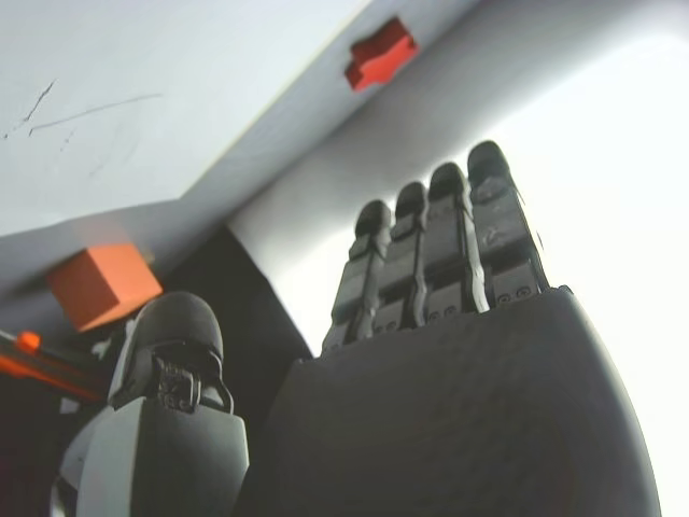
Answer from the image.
Operator: How far from the camera would you say pixel 48,313 is? Use meters.
Robot: 0.421 meters
Operator: Distance of pixel 84,299 from camera < 0.1 meters? Answer yes or no.
Robot: No
Operator: Which sits further from the lens, pixel 620,40 or pixel 78,189?
Robot: Pixel 620,40
Operator: depth of pixel 267,294
Use meters.
Robot: 0.542 meters
Operator: How far back from the lens is pixel 238,155? Use meters.
Robot: 0.313 meters
